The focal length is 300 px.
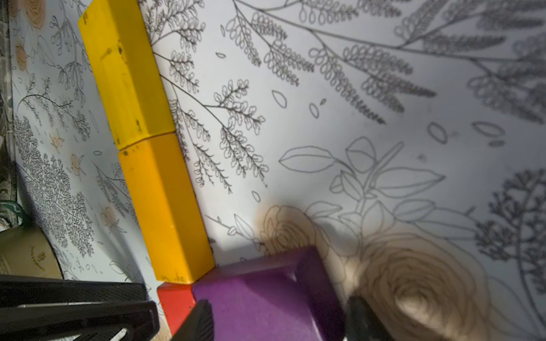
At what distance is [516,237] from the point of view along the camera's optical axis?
0.231 ft

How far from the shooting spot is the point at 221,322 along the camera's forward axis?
4.83 inches

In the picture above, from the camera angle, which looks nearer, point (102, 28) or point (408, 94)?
point (408, 94)

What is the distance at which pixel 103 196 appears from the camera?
197mm

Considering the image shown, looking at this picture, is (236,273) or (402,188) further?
(236,273)

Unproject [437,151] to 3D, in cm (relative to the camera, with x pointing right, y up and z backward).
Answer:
(4.3, 0.5, -7.5)

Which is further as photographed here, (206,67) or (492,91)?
(206,67)

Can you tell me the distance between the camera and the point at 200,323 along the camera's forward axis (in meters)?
0.087

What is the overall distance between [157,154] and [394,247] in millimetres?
97

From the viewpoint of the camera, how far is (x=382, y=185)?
0.086 metres

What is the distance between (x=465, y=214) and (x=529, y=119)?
2.5cm

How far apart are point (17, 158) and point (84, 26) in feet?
0.761

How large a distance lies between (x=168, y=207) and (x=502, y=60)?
0.397 ft

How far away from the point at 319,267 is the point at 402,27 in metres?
0.073

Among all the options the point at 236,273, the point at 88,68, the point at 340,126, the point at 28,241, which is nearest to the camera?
the point at 340,126

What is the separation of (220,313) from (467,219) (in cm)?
9.3

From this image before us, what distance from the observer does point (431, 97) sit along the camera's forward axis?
7.3 centimetres

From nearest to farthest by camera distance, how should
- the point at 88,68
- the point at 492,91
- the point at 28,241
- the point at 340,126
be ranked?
1. the point at 492,91
2. the point at 340,126
3. the point at 88,68
4. the point at 28,241

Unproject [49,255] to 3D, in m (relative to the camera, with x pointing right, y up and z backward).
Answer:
(-0.208, -0.073, -0.284)

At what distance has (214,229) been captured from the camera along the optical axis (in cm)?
13.6

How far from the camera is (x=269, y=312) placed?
103 millimetres

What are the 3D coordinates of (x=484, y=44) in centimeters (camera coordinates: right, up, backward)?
(4.8, 2.7, -6.4)

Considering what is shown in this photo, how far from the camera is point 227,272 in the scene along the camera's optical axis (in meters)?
0.122
